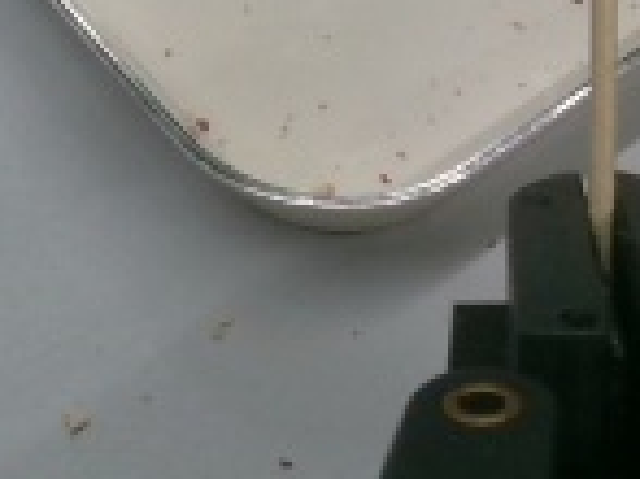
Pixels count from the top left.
<question>What's the depth of the spot at (333, 189) in this frame?</question>
<answer>6.1 in</answer>
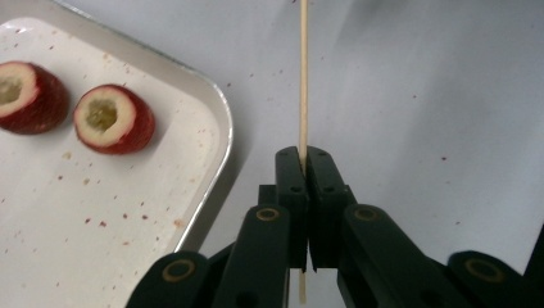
<question>What's the depth of the spot at (112, 235) in this frame?</question>
<answer>5.0 in</answer>
